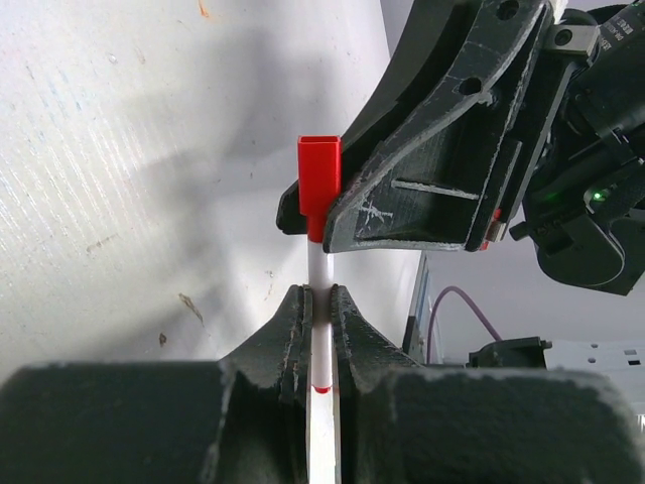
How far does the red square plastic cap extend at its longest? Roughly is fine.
3 cm or so.
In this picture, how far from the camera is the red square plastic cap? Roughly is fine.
Around 12 cm.
